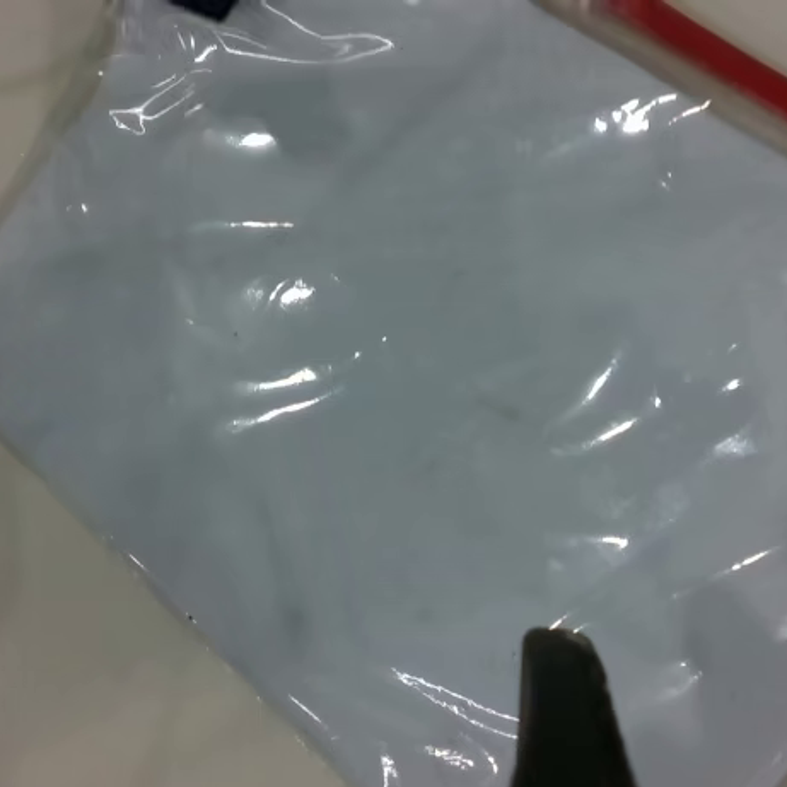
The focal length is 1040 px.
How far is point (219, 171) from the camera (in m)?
0.344
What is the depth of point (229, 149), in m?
0.344
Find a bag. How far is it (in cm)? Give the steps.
Position in the image: (427, 393)
Edge pixels: (278, 708), (675, 60)
Size in the image = √((675 - 278)² + (708 - 60)²) = 760 px
Physical size ≈ 22.2 cm
Depth = focal length · physical size / size in the image = 1040 · 22.2 / 760 = 30.4 cm
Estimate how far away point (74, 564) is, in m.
0.346
